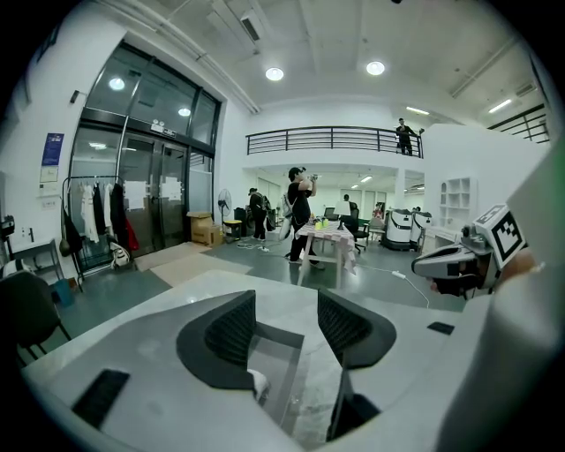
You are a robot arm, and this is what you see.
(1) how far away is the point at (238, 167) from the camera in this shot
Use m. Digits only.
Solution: 4.2
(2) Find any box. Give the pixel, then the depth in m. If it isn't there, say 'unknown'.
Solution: (282, 335), 0.2 metres
